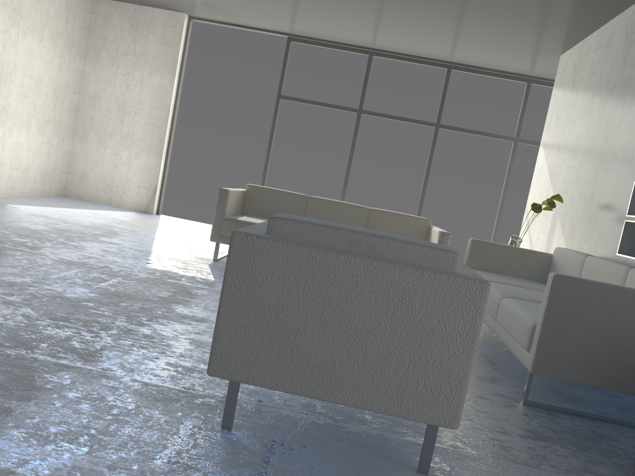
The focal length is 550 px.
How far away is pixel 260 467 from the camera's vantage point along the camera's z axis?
1.47 m

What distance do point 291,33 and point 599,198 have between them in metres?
4.21

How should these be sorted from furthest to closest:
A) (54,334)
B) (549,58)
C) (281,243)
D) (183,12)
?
(183,12)
(549,58)
(54,334)
(281,243)

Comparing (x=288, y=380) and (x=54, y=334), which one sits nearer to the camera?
(x=288, y=380)

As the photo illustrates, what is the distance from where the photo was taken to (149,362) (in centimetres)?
205

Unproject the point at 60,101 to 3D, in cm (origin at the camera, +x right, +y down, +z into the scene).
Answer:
(-306, -163, 654)

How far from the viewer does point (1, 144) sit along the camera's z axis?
18.6ft

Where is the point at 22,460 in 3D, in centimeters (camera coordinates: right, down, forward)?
(-70, 52, 130)

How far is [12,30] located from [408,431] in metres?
5.63

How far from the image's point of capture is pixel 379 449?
1.71 m

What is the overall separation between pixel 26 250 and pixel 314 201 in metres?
2.36

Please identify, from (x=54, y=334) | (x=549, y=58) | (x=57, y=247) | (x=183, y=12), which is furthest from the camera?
(x=183, y=12)

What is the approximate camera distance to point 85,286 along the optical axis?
2948mm

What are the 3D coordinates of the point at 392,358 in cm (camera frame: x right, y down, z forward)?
(21, 34, 156)

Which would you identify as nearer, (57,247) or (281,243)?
(281,243)

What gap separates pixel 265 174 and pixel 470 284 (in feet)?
18.3

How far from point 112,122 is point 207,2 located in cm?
194

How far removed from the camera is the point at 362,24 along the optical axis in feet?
19.0

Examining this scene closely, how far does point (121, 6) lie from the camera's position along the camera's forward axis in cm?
675

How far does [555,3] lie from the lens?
14.1 ft

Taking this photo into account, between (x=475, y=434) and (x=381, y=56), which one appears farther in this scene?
(x=381, y=56)

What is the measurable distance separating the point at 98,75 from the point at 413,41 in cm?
386

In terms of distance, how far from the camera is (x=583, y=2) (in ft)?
13.7
